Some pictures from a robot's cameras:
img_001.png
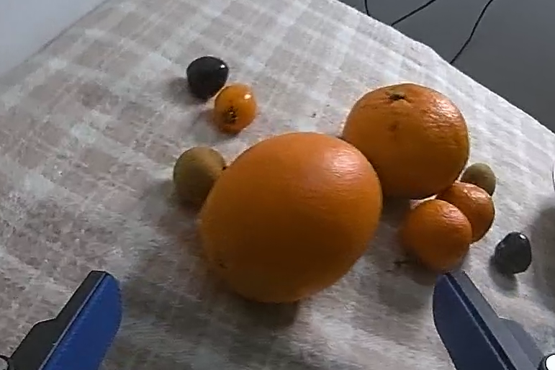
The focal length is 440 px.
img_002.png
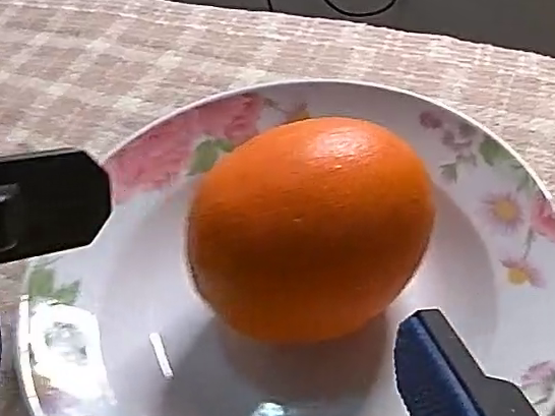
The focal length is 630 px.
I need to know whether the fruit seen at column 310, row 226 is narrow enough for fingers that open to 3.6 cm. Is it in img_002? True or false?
False
